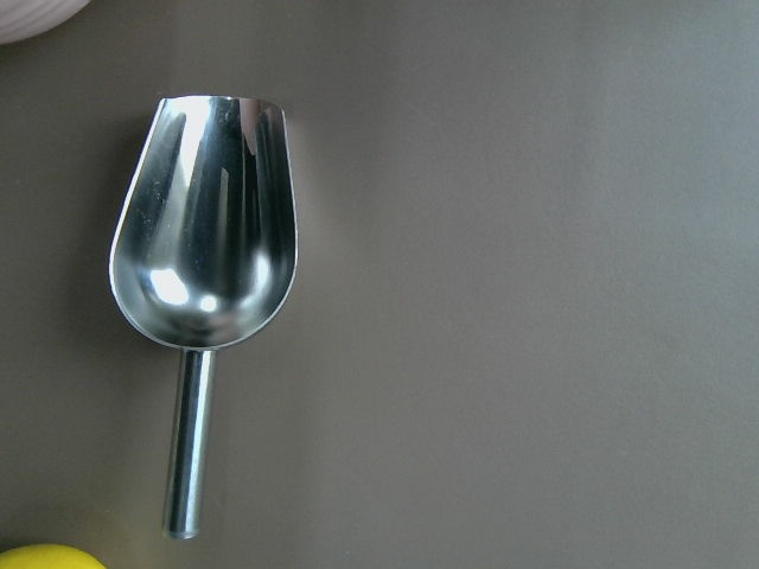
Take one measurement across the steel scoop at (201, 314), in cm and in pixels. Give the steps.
Real span ≈ 7.9 cm
Edge pixels: (110, 286), (257, 331)
Span in the image = √((257 − 110)² + (331 − 286)²) = 154 px
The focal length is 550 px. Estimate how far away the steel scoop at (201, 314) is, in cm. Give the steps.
Depth = focal length × real span ÷ span in the image = 550 × 7.9 ÷ 154 = 28.2 cm
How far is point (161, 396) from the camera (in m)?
0.330
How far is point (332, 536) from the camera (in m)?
0.333
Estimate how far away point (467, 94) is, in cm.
32.3
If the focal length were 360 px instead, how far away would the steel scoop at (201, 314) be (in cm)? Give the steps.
Depth = focal length × real span ÷ span in the image = 360 × 7.9 ÷ 154 = 18.5 cm
